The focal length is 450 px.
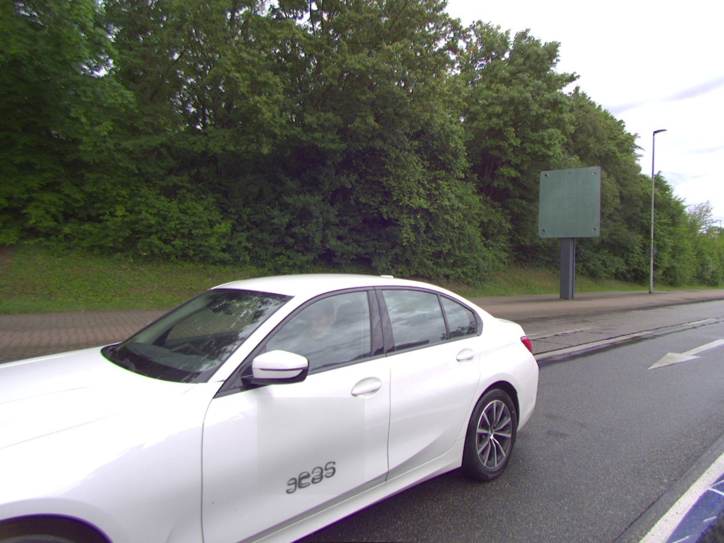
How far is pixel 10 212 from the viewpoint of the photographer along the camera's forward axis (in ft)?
46.9

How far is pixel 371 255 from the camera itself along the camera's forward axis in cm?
2029

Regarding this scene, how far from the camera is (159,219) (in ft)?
49.2

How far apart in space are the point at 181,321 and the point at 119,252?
13.7 metres

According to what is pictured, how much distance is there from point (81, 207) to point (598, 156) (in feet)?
96.2

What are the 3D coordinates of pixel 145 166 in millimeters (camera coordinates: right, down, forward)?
(-7179, -3367, 14896)

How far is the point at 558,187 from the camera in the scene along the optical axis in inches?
858

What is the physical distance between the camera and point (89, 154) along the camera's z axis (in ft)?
45.6

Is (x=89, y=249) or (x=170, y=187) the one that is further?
(x=170, y=187)

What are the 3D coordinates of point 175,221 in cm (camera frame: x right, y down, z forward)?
(-634, -163, 1521)

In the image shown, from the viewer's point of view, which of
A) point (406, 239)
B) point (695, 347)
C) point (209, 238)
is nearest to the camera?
point (695, 347)

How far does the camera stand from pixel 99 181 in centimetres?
1442

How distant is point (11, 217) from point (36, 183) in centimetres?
193

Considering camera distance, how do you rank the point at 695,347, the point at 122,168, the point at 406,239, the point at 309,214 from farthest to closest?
the point at 406,239
the point at 309,214
the point at 122,168
the point at 695,347

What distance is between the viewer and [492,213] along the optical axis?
25149 millimetres

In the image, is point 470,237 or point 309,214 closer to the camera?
point 309,214

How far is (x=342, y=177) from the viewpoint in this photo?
17.0 metres

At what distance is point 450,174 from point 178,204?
11.7 metres

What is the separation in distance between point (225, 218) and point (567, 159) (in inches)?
802

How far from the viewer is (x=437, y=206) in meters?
19.3

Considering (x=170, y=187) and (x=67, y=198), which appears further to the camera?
(x=170, y=187)

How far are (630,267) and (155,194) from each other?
36542 millimetres

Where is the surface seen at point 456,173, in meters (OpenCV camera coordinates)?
(4.31, -4.29, 20.40)
